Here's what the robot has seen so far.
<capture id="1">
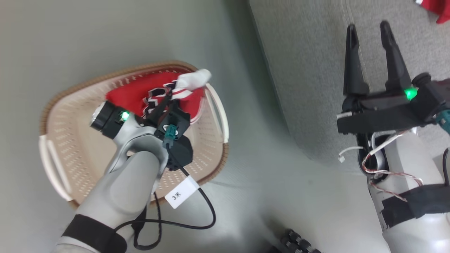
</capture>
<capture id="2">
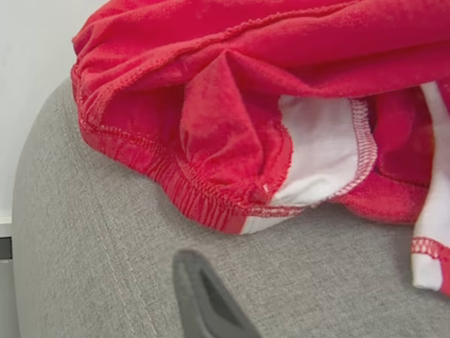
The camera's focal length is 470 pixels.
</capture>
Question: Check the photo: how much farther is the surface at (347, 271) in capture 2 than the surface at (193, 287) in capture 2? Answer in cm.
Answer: approx. 7.6 cm

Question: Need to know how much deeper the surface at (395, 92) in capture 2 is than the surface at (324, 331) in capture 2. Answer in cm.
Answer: approx. 5.1 cm

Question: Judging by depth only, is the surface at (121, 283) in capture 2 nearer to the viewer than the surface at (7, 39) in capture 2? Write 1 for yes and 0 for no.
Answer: 1

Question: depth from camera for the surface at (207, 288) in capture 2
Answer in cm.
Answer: approx. 9.7 cm

